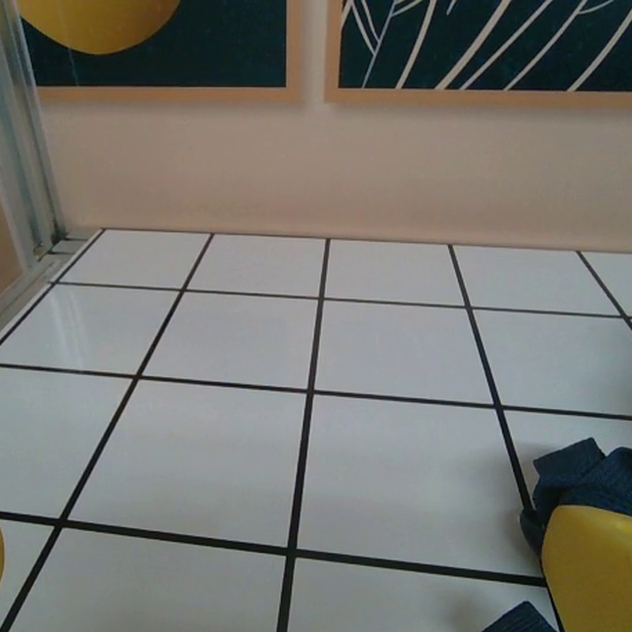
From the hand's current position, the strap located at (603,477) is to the right.
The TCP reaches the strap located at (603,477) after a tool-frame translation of 128 mm right, 68 mm down and 93 mm forward.
